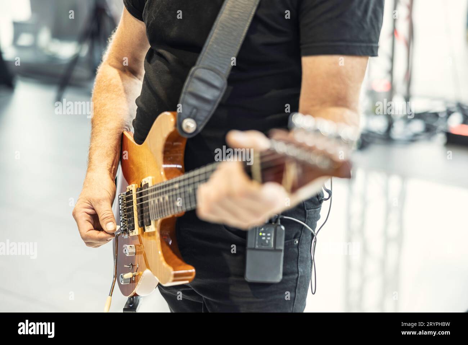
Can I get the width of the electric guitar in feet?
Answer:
1.2 feet
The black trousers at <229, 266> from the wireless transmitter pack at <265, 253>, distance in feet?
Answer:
0.4 feet
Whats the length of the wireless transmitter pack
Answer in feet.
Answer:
0.4 feet
